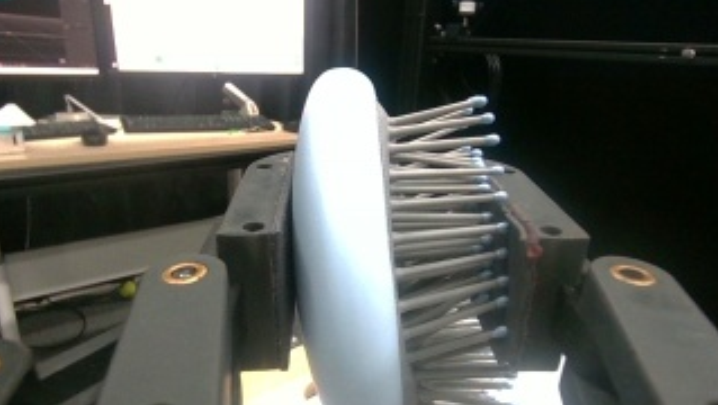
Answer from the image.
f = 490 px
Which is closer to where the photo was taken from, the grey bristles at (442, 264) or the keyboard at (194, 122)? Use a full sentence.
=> Depth-wise, of the grey bristles at (442, 264) and the keyboard at (194, 122), the nearer is the grey bristles.
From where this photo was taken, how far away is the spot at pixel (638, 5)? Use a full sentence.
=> The camera sees the spot at pixel (638, 5) at a depth of 1079 millimetres.
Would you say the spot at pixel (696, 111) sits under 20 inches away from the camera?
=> nope
